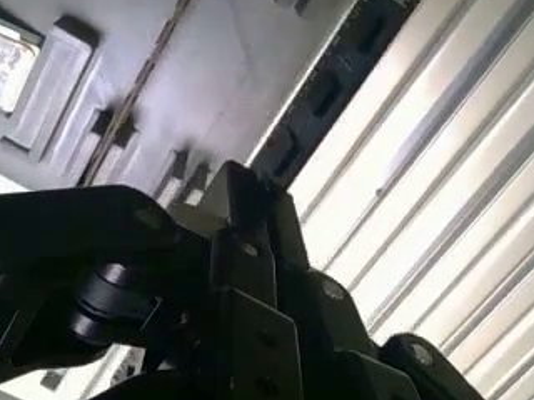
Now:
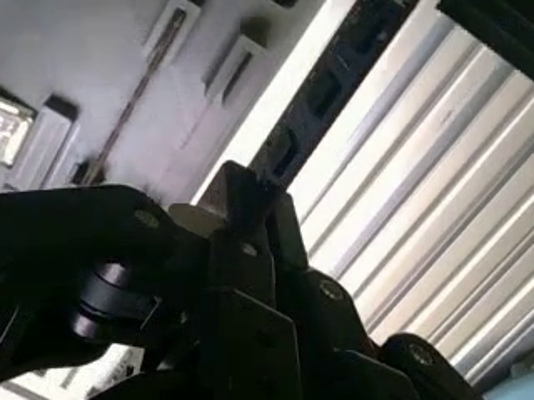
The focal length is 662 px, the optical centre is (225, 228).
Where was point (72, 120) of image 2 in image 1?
[92, 49]
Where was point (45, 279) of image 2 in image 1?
on the gripper
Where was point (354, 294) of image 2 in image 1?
[454, 281]
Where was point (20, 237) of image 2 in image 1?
on the gripper
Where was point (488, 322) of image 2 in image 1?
out of view
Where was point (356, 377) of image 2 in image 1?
on the gripper
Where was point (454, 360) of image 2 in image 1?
out of view
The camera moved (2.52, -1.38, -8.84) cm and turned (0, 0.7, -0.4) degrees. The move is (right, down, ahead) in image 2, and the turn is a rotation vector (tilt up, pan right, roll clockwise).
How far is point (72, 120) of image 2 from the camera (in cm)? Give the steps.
In image 1: (92, 49)
Lens distortion: small
Corrected for the turn = (92, 49) rotated by (0, -0.7, 0.4) degrees = (85, 48)
Shift in y = 48 - 120 = -72 px
Pixels from centre = 48 - 228 = -180 px
Depth = (focal length · move down - pixels from centre · move ahead) / shift = (662 · (-1.38) - (-180) · (-8.84)) / (-72) = (-913.56 - 1591.2) / (-72) = -2504.76 / (-72) = 34.8 cm
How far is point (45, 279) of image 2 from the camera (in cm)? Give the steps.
In image 1: it moves with the camera, so can't triangulate
Estimated depth ≈ 9.6 cm
